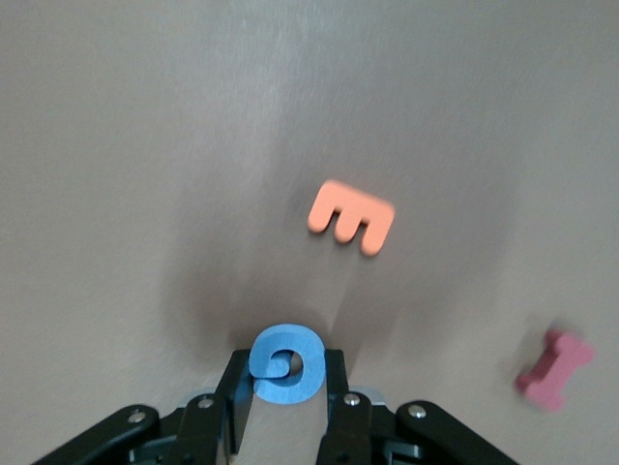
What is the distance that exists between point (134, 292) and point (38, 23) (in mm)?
114

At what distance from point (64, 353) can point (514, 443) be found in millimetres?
199

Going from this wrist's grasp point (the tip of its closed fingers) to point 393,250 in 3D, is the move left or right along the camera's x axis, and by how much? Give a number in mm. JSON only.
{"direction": "right", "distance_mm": 45}

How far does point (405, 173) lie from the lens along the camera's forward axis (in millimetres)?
157

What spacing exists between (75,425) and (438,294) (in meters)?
0.164

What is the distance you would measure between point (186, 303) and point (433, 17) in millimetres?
157

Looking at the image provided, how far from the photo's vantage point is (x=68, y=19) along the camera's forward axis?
0.486 feet

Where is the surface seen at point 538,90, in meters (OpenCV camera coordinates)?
(0.096, -0.060, 0.156)

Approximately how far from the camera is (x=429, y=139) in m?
0.156

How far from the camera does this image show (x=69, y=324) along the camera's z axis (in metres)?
0.155

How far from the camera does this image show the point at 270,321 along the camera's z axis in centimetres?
15.8

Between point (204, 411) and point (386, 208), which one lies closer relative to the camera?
point (204, 411)

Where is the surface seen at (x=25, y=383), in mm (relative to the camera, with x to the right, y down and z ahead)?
(-120, 62, 155)

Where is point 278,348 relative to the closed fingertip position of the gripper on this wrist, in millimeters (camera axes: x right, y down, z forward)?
(-2, -15, -18)

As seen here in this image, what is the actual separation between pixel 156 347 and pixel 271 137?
3.94 inches

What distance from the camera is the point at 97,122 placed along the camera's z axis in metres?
0.151

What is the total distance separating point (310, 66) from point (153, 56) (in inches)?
2.51

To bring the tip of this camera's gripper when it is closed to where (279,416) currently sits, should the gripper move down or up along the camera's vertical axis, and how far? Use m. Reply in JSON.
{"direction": "down", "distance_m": 0.018}

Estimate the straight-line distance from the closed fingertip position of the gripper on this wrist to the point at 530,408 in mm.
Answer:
110

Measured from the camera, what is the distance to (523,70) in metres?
0.156

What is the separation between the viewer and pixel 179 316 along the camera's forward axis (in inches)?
6.15

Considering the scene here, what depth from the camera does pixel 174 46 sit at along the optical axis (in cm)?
15.0

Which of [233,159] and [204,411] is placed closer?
[204,411]

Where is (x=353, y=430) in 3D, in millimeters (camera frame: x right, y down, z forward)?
(11, 51, 97)
